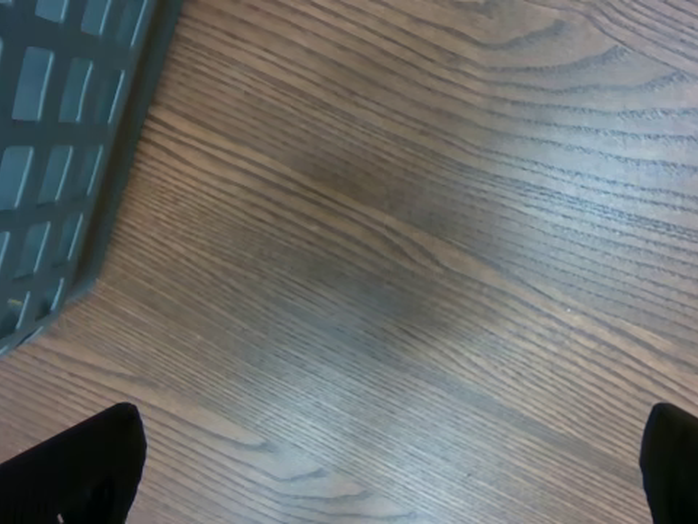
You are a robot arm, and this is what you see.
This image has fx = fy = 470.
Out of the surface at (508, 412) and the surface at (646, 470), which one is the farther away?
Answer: I'd go with the surface at (508, 412).
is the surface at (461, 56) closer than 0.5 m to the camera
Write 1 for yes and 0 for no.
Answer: 1
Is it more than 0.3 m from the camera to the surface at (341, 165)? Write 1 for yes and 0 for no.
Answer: 0
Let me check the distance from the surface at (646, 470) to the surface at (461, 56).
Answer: They're about 0.210 m apart.
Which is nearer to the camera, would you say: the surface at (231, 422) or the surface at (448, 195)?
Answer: The surface at (448, 195) is in front.
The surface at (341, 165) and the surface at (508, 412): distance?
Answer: Best guess: 0.170 m.
